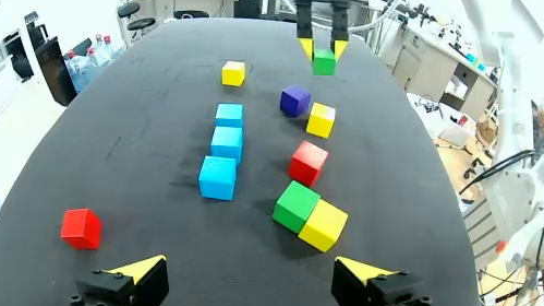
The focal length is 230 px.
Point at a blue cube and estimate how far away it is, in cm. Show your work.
Location: (218, 172)
Edge pixels: (214, 197), (219, 157)
Apparent span = sqrt((219 - 214)**2 + (197 - 157)**2) = 40 px
Real span ~ 3.9 cm
Depth = focal length * real span / apparent span = 230 * 3.9 / 40 = 22.4 cm
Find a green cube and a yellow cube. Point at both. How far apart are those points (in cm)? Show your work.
Green cube: at (295, 204), depth ~ 19.4 cm
Yellow cube: at (324, 225), depth ~ 18.3 cm
Difference in the image plane ~ 2.8 cm
Depth difference = 19.4 - 18.3 = 1.1 cm
Distance = sqrt(difference in the image plane**2 + depth difference**2) = sqrt(2.8**2 + 1.1**2) = 3.0 cm
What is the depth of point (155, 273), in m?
0.093
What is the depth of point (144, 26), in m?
1.801
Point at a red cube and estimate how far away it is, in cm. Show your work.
Location: (310, 157)
Edge pixels: (292, 156), (321, 171)
Apparent span = sqrt((321 - 292)**2 + (171 - 156)**2) = 33 px
Real span ~ 3.3 cm
Depth = focal length * real span / apparent span = 230 * 3.3 / 33 = 23.0 cm
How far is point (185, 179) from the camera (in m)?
0.240
